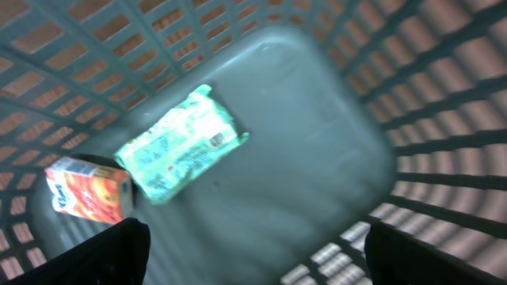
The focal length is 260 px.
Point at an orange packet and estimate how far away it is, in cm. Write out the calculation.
Position in the image: (90, 187)
Edges: (46, 180), (132, 201)
Size in pixels = √((132 − 46)² + (201 − 180)²) = 89 px
Real size ≈ 8.7 cm
Distance from the camera = focal length × real size ÷ size in pixels = 260 × 8.7 ÷ 89 = 25.4 cm
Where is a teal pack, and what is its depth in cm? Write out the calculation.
Position in the image: (192, 137)
Edges: (135, 181), (226, 110)
Size in pixels = √((226 − 135)² + (181 − 110)²) = 115 px
Real size ≈ 11.7 cm
Distance from the camera = focal length × real size ÷ size in pixels = 260 × 11.7 ÷ 115 = 26.5 cm
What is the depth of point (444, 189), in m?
0.195
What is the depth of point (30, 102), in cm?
19.9
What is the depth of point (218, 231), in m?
0.278
